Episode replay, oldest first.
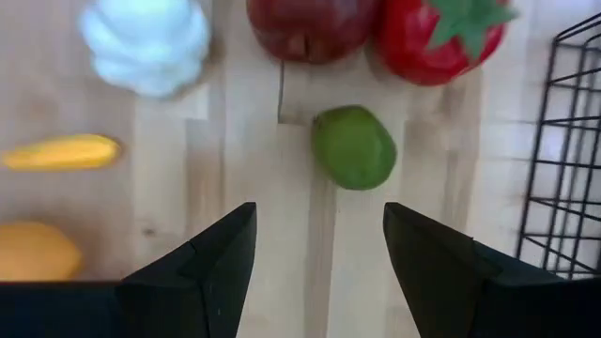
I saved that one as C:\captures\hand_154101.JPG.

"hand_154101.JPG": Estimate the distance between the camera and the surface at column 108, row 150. 174 mm
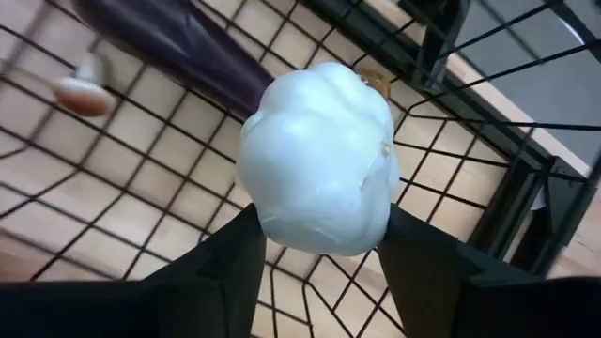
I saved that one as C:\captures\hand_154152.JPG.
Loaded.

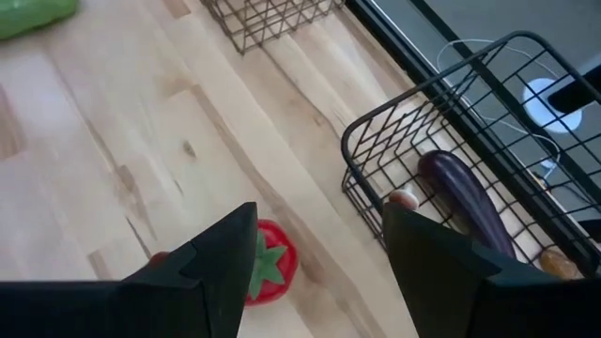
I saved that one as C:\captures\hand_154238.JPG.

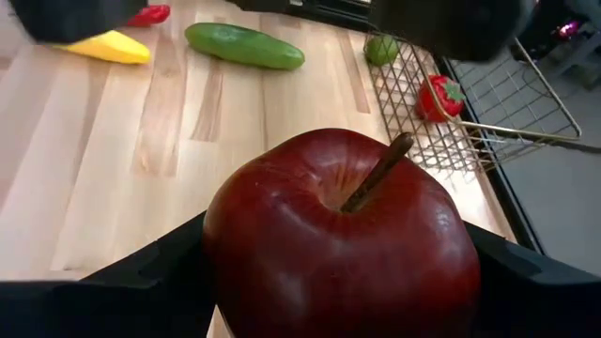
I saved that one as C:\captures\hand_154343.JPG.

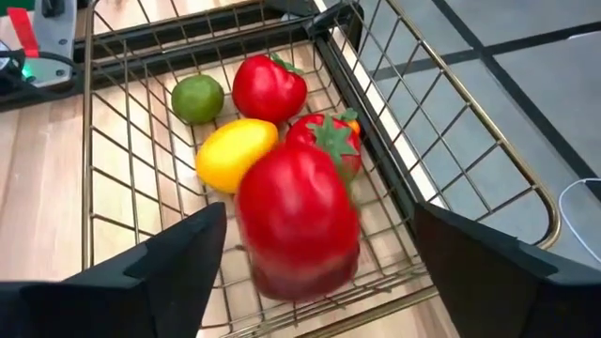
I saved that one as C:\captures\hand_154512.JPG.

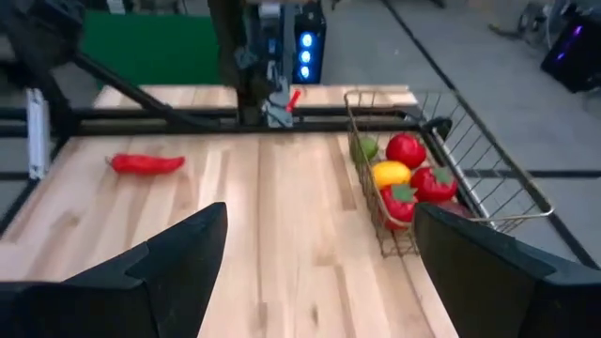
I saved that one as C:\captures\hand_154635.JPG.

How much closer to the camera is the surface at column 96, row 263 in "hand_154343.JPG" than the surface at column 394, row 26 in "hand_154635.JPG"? 3091 mm
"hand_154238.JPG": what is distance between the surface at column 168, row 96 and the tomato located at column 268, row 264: 224 mm
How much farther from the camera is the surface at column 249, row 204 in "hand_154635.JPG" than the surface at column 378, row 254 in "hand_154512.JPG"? 253 mm
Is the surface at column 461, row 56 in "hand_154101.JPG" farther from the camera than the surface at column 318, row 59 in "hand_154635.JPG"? no
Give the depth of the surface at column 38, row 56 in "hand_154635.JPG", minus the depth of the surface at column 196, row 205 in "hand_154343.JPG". 165 mm
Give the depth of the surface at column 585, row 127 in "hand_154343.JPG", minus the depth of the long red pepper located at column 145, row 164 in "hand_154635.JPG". 1943 mm
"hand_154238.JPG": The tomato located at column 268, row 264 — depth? 233 mm
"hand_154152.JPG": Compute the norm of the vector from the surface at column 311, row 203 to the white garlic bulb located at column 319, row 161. 11 mm
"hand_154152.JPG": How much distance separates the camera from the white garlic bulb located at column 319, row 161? 79 mm
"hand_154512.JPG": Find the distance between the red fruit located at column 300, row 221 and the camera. 175 mm
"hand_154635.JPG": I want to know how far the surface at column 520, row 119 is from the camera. 2219 mm
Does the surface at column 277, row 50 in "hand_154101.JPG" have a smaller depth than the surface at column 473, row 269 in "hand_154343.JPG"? no
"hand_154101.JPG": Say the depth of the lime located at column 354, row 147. 165 mm
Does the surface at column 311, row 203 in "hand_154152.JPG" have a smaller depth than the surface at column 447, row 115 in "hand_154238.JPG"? yes
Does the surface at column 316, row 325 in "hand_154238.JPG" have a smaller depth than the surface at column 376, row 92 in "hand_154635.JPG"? yes
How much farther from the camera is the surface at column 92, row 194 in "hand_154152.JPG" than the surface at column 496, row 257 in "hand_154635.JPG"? 120 mm
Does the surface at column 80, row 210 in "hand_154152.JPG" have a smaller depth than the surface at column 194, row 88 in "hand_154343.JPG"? yes
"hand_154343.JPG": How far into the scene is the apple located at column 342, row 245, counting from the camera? 57 mm
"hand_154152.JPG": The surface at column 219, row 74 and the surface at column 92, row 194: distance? 111 mm
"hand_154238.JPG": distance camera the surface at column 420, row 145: 357 mm
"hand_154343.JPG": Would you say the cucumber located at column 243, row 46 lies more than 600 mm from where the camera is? no
